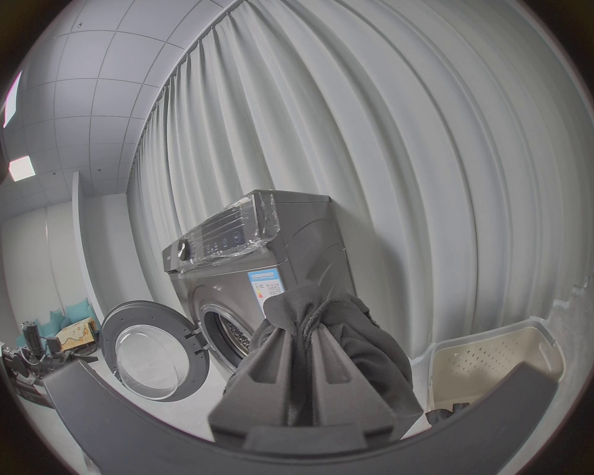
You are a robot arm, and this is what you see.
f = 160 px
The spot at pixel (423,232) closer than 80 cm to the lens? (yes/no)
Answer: Yes
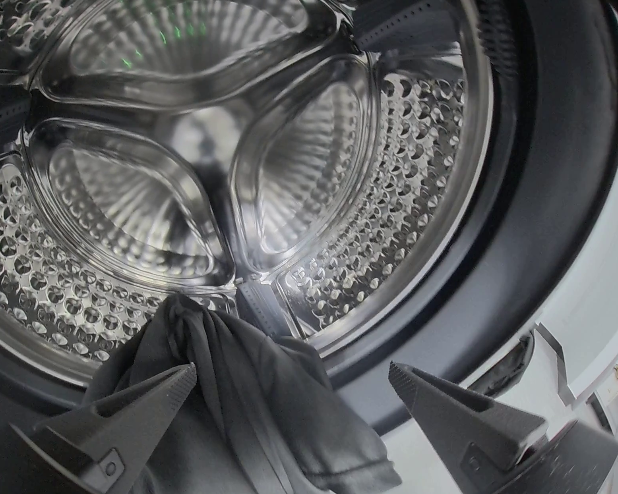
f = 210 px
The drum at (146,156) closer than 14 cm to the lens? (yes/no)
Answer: No
